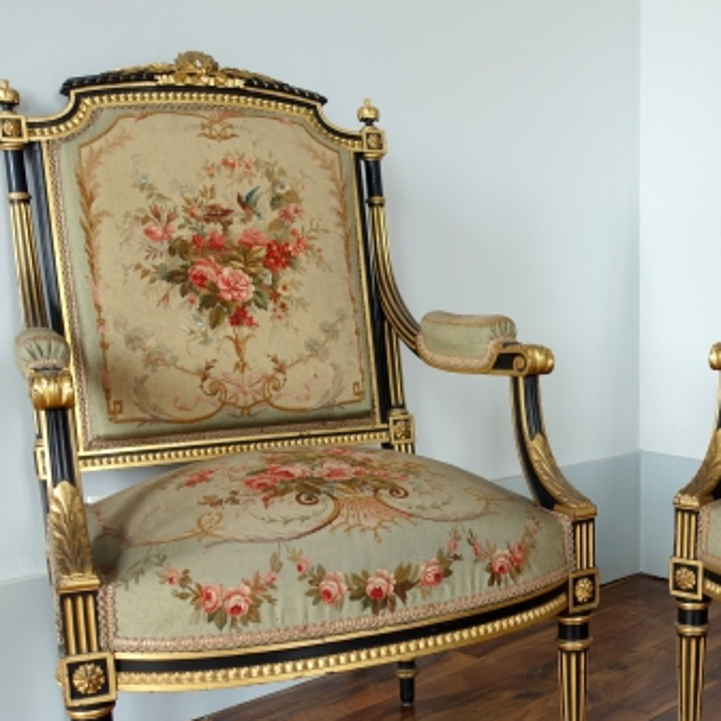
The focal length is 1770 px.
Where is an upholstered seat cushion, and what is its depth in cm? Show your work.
Location: (313, 550)
Edge pixels: (99, 563), (565, 529)
Apparent size = sqrt((565 - 99)^2 + (563 - 529)^2) = 467 px
Real size ≈ 52.2 cm
Distance = focal length * real size / apparent size = 1770 * 52.2 / 467 = 197.8 cm
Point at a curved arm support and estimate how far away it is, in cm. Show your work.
Location: (542, 454)
Edge pixels: (512, 381), (572, 518)
Apparent size = sqrt((572 - 512)^2 + (518 - 381)^2) = 150 px
Real size ≈ 18.6 cm
Distance = focal length * real size / apparent size = 1770 * 18.6 / 150 = 219.5 cm
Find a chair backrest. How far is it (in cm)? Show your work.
Location: (202, 259)
Edge pixels: (86, 80), (330, 439)
Apparent size = sqrt((330 - 86)^2 + (439 - 80)^2) = 434 px
Real size ≈ 55.4 cm
Distance = focal length * real size / apparent size = 1770 * 55.4 / 434 = 225.9 cm
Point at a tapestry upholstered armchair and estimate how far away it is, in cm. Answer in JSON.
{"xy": [257, 418], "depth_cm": 231.2}
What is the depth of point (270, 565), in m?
1.928
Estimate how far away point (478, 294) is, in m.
2.956
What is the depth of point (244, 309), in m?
2.284
